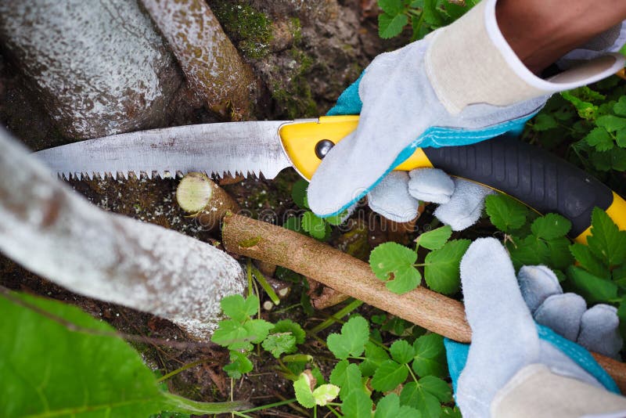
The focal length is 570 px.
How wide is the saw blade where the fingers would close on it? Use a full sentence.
Width-wise, the saw blade comes in at 33 millimeters.
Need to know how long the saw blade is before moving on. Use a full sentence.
At its longest, the saw blade measures roughly 173 millimeters.
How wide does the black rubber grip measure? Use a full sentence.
The physical width of the black rubber grip comes out to 36 millimeters.
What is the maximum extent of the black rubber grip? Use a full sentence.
The physical length of the black rubber grip comes to roughly 128 millimeters.
